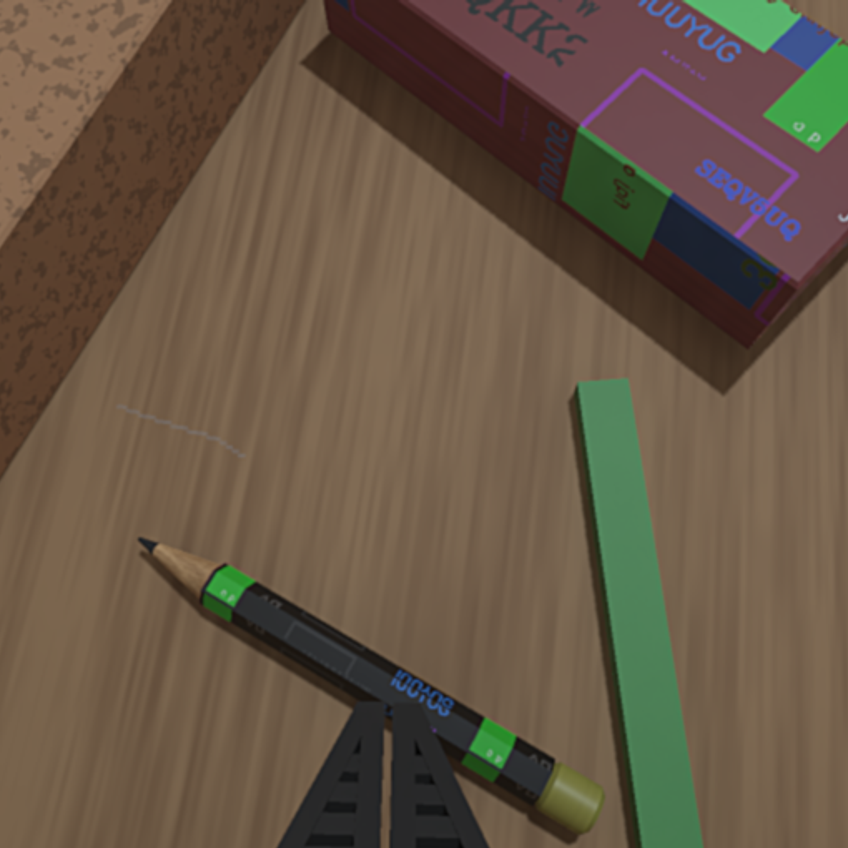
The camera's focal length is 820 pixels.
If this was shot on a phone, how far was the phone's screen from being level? Roughly 20°
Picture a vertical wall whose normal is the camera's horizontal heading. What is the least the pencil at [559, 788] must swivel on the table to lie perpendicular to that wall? Roughly 56°
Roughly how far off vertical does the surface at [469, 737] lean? Roughly 90°
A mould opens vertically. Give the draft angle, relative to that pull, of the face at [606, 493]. Roughly 90°
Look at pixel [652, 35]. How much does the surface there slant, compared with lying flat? Roughly 0°
